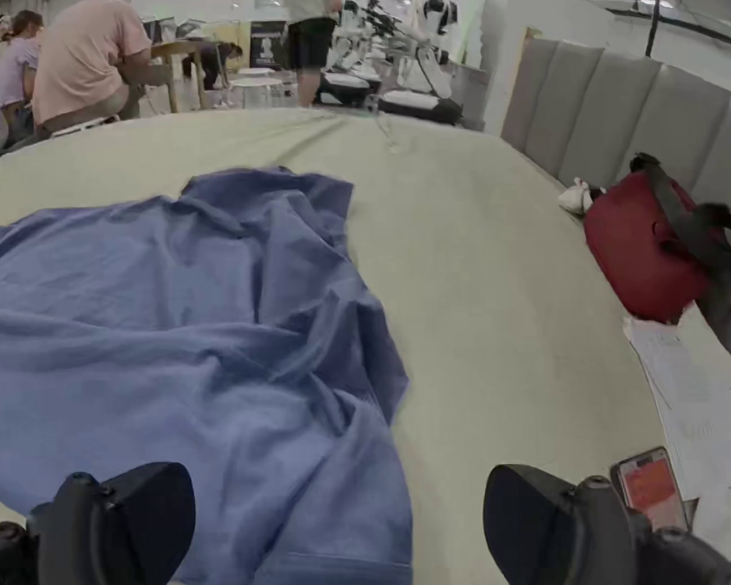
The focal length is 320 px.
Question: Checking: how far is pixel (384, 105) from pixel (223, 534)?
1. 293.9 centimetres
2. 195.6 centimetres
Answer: 1

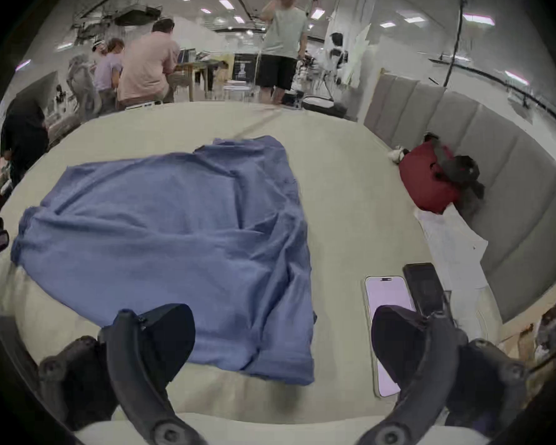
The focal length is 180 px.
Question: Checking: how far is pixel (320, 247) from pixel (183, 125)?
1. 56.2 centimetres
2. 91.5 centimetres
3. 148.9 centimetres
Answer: 1

